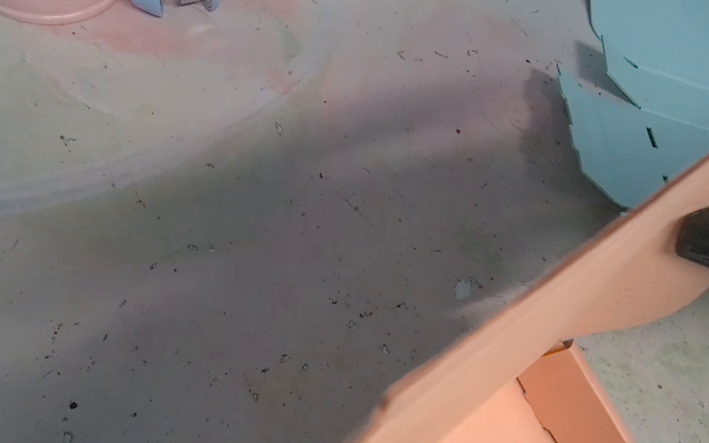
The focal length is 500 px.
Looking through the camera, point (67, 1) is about 12 inches away.
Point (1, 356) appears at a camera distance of 8 inches.
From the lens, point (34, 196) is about 10 inches away.
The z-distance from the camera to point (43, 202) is 10 inches.
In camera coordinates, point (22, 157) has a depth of 10 inches.
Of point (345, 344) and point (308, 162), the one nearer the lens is point (345, 344).
